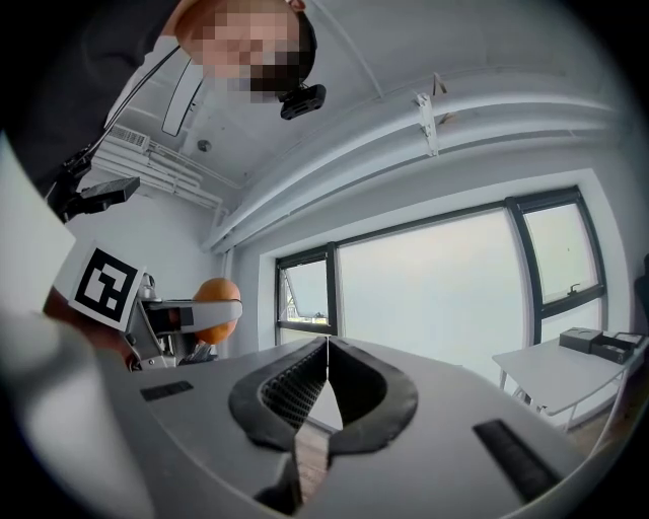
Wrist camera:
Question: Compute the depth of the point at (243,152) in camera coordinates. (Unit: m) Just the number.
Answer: 1.73

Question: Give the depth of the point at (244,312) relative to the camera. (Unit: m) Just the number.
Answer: 1.85

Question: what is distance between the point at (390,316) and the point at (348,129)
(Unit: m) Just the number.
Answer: 1.83

